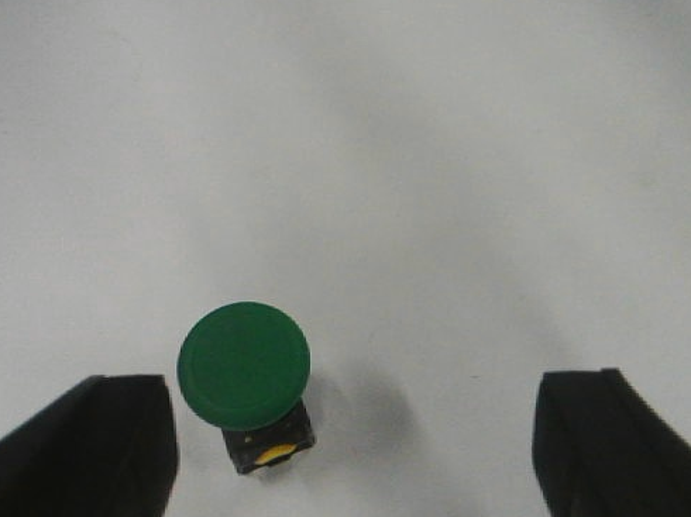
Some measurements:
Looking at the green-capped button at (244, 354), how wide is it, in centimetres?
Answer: 3.7 centimetres
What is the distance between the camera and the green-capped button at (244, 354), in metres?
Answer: 0.199 metres
